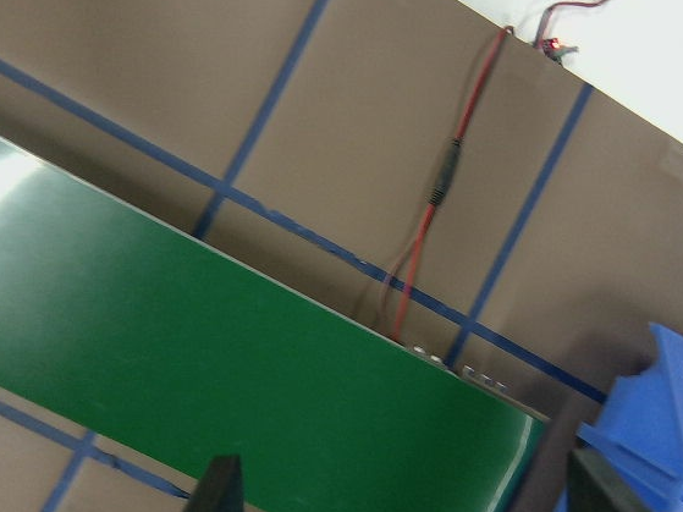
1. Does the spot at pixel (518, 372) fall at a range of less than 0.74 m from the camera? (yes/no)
Yes.
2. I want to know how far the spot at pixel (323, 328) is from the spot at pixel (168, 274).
0.113 m.
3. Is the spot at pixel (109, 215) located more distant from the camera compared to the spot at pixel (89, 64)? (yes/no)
No.
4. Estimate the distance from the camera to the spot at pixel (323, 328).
0.403 m.
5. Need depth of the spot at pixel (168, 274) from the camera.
0.392 m.
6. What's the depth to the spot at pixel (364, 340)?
0.406 m.
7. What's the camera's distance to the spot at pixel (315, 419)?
0.405 m.
